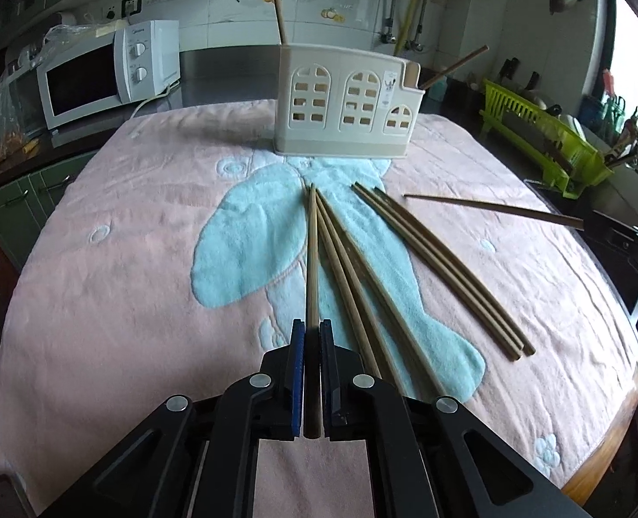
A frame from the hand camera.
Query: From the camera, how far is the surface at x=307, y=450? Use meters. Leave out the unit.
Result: 0.120
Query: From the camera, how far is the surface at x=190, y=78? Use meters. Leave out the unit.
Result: 0.781
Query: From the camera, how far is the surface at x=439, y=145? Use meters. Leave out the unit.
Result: 0.435
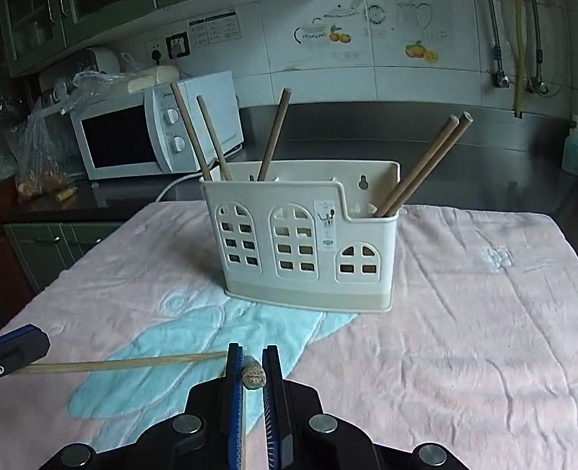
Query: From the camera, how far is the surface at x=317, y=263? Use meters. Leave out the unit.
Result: 0.351
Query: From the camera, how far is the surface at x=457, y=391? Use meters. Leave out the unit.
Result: 0.257
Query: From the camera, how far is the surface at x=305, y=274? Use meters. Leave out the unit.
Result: 0.361
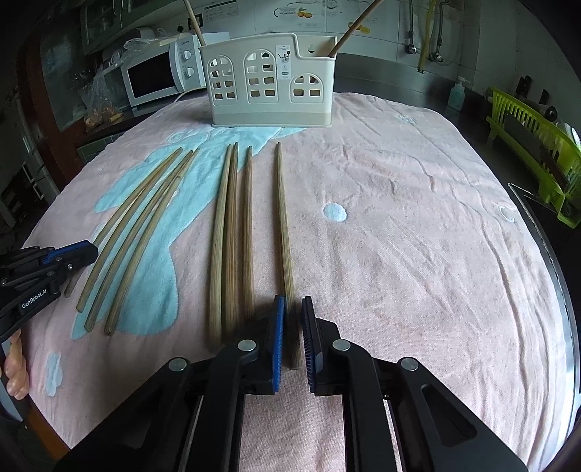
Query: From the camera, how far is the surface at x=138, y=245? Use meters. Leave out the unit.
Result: 0.158
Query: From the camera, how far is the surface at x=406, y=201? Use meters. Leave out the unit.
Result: 0.183
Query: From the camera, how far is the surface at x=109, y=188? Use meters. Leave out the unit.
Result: 0.227
